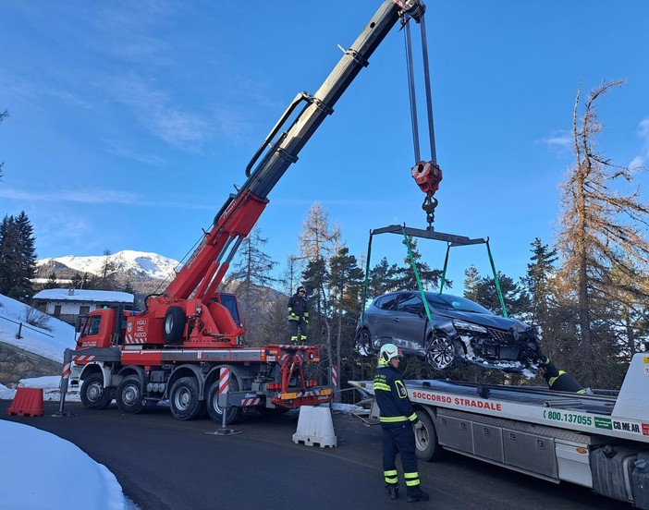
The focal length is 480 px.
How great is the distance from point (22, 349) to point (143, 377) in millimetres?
11647

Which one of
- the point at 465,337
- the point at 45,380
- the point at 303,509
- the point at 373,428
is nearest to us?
the point at 303,509

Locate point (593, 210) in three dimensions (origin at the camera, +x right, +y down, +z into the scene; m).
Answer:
(8.13, -1.36, 14.40)

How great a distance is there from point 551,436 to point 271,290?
30.0m

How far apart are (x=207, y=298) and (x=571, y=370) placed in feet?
36.4

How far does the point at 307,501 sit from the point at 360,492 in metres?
0.69

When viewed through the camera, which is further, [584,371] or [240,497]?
[584,371]

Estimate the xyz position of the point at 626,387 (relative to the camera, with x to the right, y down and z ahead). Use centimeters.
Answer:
(296, 130, 466)

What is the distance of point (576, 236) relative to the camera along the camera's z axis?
14.5m

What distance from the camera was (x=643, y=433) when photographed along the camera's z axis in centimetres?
438

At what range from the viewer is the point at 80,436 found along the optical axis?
8.75m

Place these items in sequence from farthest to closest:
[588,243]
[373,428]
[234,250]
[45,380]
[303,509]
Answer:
[45,380] → [588,243] → [234,250] → [373,428] → [303,509]

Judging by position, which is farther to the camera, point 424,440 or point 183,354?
point 183,354

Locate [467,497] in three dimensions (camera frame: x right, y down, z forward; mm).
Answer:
(1634, 2777, 5445)

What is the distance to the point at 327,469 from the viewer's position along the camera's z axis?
6.54 meters

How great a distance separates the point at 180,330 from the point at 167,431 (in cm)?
273

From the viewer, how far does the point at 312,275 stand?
28.5m

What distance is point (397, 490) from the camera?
5254 millimetres

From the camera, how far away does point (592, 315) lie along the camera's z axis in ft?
48.4

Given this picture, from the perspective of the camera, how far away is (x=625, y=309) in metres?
14.5

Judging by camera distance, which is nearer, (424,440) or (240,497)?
(240,497)

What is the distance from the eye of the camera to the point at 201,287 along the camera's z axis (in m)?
11.9

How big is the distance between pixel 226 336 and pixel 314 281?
17420mm
